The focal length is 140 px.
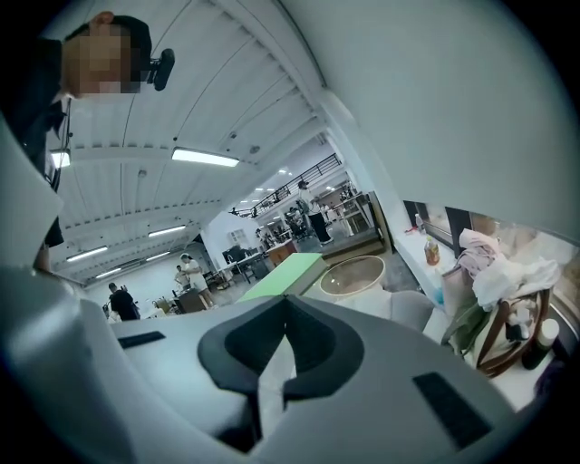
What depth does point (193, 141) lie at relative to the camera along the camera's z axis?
1686 millimetres

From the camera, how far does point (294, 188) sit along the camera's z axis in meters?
4.29

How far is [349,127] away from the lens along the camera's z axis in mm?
1375

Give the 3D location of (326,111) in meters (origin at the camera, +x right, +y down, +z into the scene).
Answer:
(0.531, -1.558, 1.462)

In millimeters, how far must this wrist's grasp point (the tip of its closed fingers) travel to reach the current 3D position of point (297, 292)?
129

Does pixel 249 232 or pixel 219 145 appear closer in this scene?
pixel 219 145

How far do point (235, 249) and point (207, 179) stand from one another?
7.675 feet

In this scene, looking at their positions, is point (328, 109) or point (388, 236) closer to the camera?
point (328, 109)

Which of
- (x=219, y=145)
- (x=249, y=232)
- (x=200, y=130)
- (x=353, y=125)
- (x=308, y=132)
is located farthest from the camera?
(x=249, y=232)

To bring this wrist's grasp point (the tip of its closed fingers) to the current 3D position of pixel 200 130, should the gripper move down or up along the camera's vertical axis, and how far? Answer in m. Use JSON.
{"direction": "up", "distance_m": 1.505}

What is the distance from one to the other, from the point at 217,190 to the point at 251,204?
1215mm

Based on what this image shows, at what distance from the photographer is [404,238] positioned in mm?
1228

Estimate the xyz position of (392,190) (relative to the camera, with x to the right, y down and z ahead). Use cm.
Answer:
(123.8, -44.0, 133.5)

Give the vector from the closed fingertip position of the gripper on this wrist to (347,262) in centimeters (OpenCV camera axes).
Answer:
(66.5, 31.6, 128.4)

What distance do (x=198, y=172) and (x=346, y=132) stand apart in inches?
110.51

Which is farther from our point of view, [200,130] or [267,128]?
[267,128]

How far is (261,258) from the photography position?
4.11 m

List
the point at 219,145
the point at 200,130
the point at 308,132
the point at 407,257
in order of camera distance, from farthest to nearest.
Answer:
the point at 308,132 > the point at 219,145 > the point at 200,130 > the point at 407,257

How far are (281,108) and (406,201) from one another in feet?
7.68

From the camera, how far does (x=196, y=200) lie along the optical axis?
3455mm

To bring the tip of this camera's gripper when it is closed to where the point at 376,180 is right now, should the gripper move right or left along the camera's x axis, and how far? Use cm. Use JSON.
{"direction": "right", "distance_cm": 107.5}

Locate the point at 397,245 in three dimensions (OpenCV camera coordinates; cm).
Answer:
(146.0, 22.2, 151.4)

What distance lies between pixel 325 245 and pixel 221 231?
3.34m

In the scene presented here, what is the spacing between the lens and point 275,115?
6.579 ft

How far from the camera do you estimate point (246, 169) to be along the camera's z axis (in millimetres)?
3142

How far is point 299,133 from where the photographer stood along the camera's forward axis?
2660 millimetres

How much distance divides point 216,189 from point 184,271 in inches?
91.85
